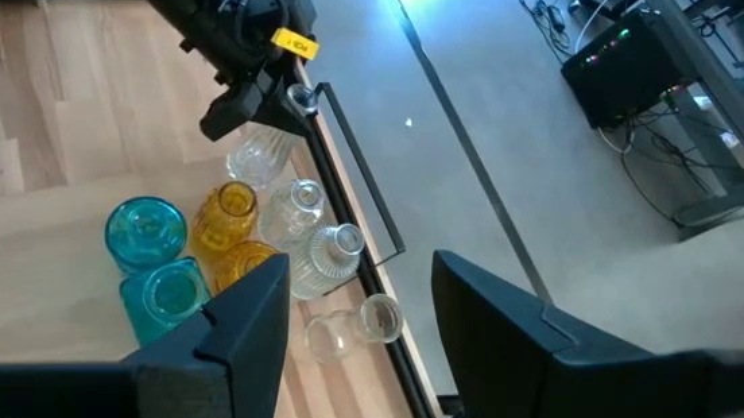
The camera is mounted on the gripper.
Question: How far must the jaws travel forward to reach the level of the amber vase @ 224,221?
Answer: Approximately 0.275 m

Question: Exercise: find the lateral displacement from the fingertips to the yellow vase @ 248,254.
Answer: 0.079 m to the left

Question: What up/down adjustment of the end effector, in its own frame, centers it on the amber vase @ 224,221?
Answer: 0.109 m down

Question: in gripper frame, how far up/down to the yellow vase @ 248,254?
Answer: 0.136 m down

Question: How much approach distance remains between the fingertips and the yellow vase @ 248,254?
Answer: Approximately 0.262 m

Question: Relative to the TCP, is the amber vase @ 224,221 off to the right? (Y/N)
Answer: N

